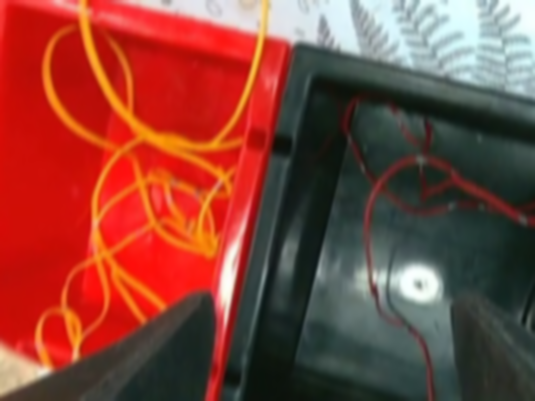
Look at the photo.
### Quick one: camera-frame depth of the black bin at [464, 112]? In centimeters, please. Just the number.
19.6

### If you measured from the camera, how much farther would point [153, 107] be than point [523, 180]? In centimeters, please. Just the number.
5.3

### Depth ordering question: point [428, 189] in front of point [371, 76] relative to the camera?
No.

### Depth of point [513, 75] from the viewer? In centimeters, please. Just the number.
25.8

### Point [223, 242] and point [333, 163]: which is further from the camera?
point [333, 163]

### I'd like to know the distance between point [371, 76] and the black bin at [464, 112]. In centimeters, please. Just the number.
3.2

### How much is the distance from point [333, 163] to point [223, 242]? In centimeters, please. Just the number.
6.8

